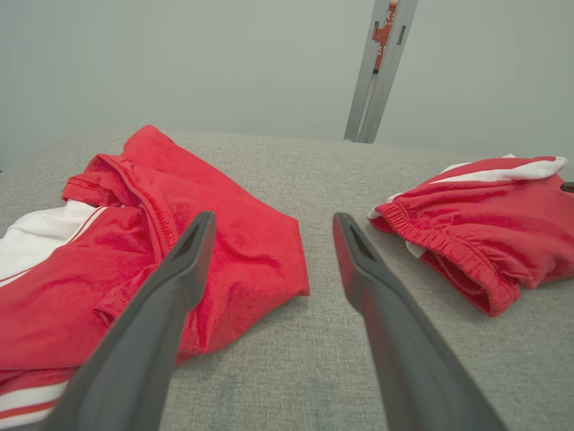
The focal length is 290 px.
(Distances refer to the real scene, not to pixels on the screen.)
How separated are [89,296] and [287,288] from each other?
112mm

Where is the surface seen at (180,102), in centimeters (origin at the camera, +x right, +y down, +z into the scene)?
(-25.4, -27.3, 67.3)

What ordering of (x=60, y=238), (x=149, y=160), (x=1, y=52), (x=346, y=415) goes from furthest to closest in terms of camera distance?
(x=1, y=52) → (x=149, y=160) → (x=60, y=238) → (x=346, y=415)

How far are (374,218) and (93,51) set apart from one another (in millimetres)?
707

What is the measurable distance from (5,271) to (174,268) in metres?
0.187

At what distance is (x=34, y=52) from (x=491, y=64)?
101.4 centimetres

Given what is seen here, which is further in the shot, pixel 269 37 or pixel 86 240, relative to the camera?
pixel 269 37

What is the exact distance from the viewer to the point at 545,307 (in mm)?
221

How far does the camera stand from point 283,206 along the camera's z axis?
0.275 metres

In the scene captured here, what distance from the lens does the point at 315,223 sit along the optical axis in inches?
10.28

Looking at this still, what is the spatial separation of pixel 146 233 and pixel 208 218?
0.110m

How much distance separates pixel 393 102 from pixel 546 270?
57.3 cm

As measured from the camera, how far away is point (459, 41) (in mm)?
610

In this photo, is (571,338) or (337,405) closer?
(337,405)

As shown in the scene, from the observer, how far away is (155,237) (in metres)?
0.167

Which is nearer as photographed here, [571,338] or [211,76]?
[571,338]

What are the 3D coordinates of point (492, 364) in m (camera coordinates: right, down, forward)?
(0.126, 0.091, 0.186)

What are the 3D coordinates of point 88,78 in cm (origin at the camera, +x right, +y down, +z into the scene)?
(-46.2, -32.0, 62.8)

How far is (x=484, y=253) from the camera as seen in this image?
0.636 feet

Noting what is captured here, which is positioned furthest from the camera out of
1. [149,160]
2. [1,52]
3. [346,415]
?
[1,52]

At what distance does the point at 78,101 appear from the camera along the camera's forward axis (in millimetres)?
657

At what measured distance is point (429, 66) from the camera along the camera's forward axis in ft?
2.099

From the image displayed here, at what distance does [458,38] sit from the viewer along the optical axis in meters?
0.606
